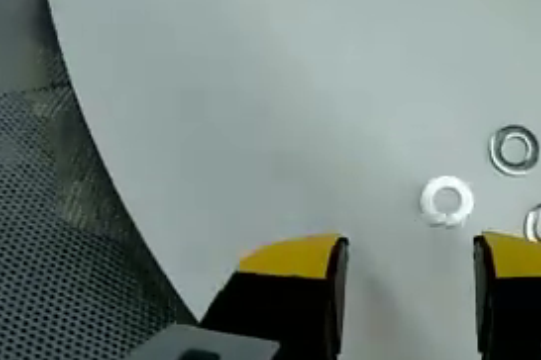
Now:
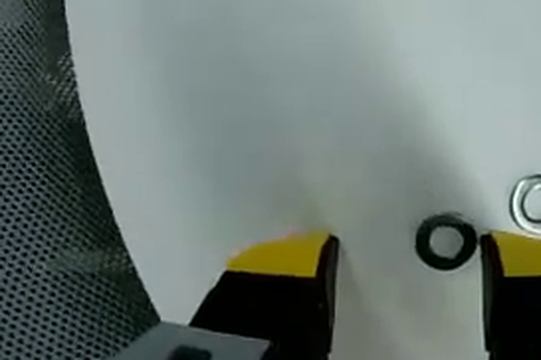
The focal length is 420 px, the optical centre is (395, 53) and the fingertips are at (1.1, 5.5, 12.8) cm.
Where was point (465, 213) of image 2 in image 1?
[452, 174]
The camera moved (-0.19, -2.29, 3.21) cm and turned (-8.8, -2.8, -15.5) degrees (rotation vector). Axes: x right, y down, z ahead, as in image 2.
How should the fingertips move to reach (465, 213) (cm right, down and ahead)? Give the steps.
In image 1: (452, 174)
Lens distortion: small
With the camera's turn undone = (452, 174) rotated by (8.8, 2.8, 15.5) degrees = (446, 121)
Disparity in y = 121 − 213 = -92 px
Pixels from centre = 121 − 53 = 68 px
Depth = (focal length × move down − pixels from centre × move ahead) ÷ disparity = (420 × (-2.29) − 68 × 3.21) ÷ (-92) = (-961.8 − 218.28) ÷ (-92) = -1180.08 ÷ (-92) = 12.8 cm
Right of the camera ≈ 2.3 cm
Down from the camera ≈ 5.2 cm
Offset = (right, down, depth) − fingertips = (2.3, 5.2, 12.8) − (1.1, 5.5, 12.8) = (1.2, -0.3, 0.0) cm
Between the fingers? yes
